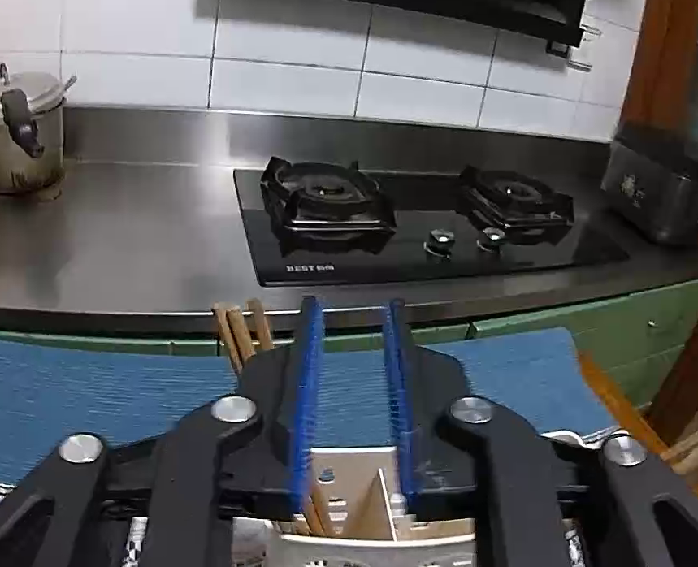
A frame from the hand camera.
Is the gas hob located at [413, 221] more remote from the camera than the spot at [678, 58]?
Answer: No
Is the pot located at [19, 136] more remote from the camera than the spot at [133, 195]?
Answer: No
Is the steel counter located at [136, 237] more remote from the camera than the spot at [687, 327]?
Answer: No
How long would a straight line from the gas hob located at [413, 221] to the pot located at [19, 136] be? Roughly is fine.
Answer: ~71 centimetres
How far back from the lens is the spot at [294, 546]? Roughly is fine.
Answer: ~22 centimetres
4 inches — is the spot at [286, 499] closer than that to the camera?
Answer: Yes
